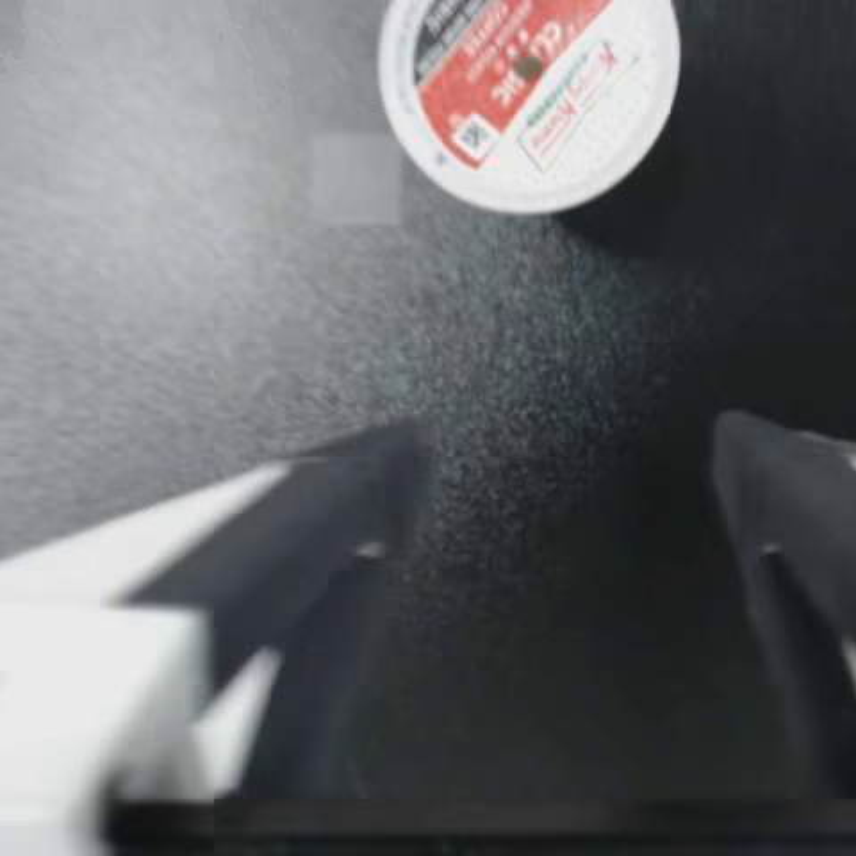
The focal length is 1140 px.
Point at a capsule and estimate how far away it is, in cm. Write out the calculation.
Pixel: (530, 91)
Edges: (386, 107), (671, 107)
Apparent size = 671 - 386 = 285 px
Actual size ~ 4.8 cm
Depth = focal length * actual size / apparent size = 1140 * 4.8 / 285 = 19.2 cm
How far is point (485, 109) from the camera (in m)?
0.194
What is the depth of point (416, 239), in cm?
22.9
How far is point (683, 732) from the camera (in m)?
0.231
